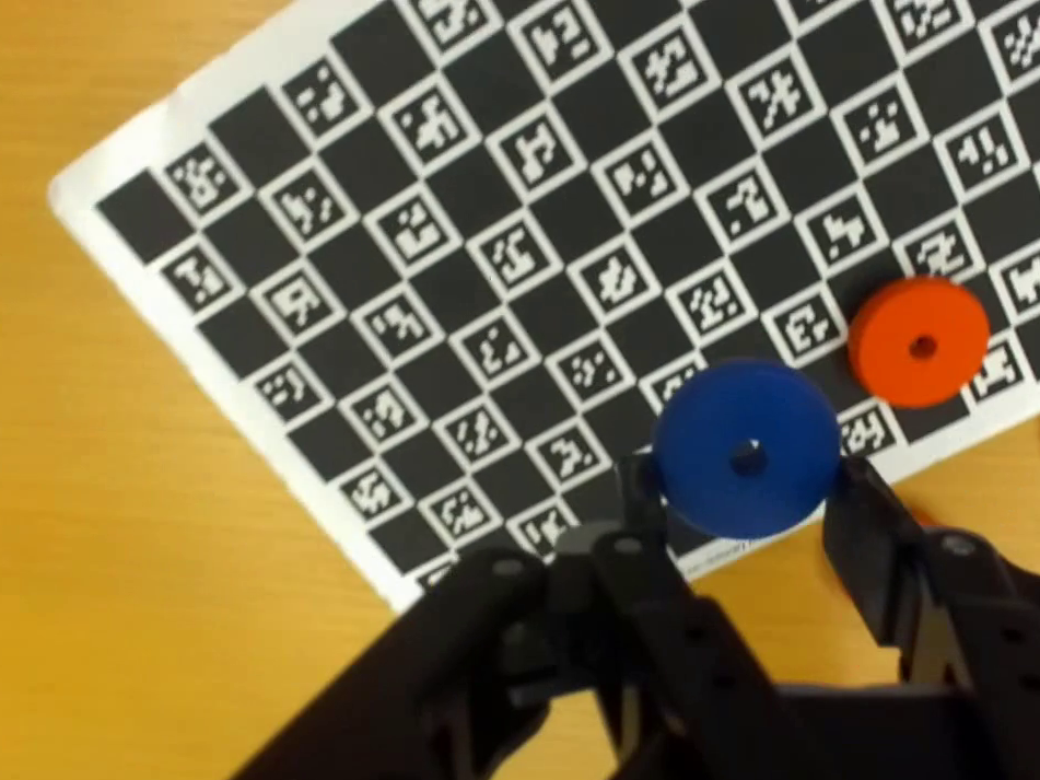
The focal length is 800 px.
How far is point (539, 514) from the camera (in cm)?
25.5
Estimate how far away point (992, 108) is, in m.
0.21
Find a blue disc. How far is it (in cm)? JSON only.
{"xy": [747, 416], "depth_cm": 16.1}
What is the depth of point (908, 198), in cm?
21.6
